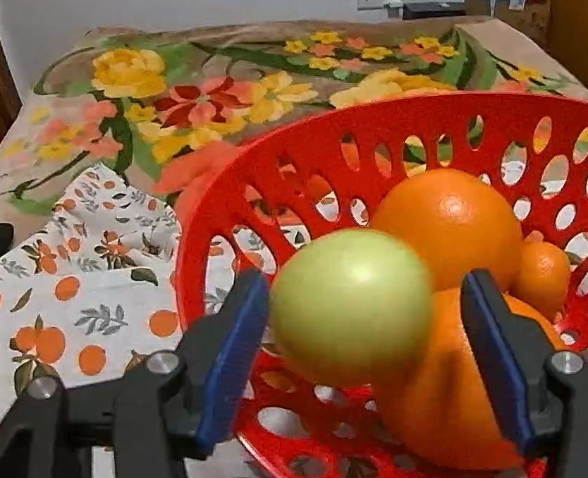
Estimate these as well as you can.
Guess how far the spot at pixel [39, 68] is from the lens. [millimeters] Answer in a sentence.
Along the camera's viewing axis, the spot at pixel [39, 68] is 1812 millimetres out.

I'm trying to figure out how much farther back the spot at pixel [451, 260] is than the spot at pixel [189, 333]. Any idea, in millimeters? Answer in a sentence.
The spot at pixel [451, 260] is more remote from the camera than the spot at pixel [189, 333] by 85 millimetres.

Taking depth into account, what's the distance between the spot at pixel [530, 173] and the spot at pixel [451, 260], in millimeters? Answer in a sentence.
The vector from the spot at pixel [530, 173] to the spot at pixel [451, 260] has a length of 98 millimetres.

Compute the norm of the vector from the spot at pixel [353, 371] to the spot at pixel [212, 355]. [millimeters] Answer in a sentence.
The straight-line distance between the spot at pixel [353, 371] and the spot at pixel [212, 355] is 41 millimetres.

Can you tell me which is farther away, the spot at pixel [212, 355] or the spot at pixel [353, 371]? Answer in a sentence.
Of the spot at pixel [212, 355] and the spot at pixel [353, 371], the one sitting further away is the spot at pixel [353, 371].

